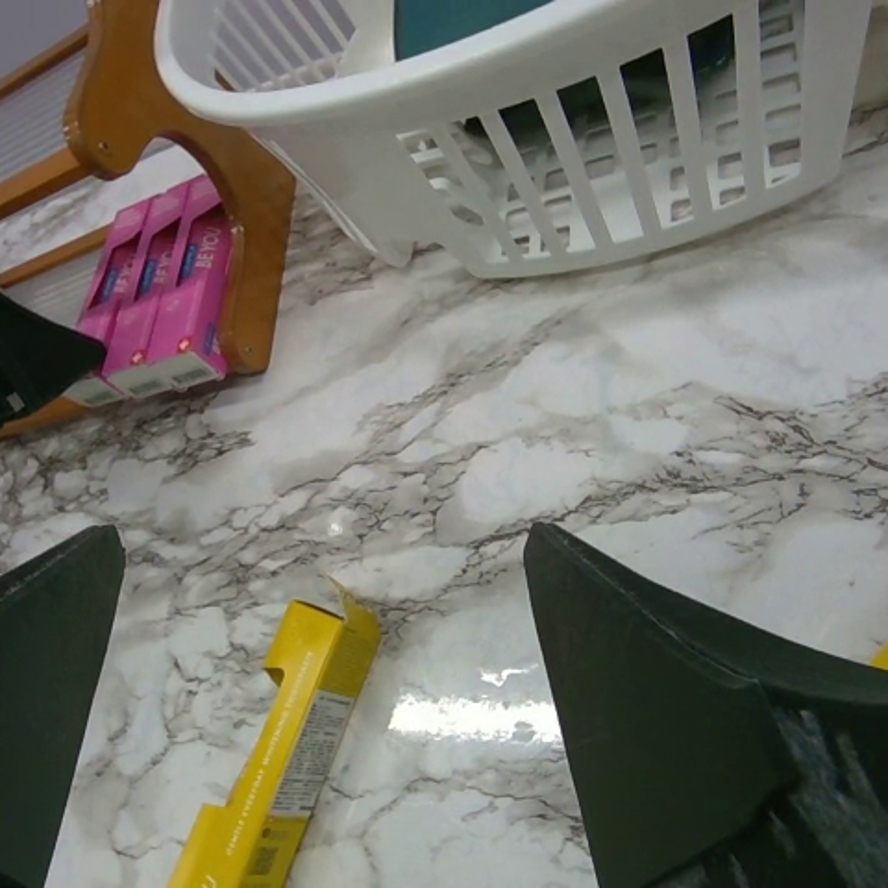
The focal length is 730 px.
The distance from the fingertips to the basket at 415,148 is 8.3 inches.
The yellow carton at 243,842 lies to the gripper's left.
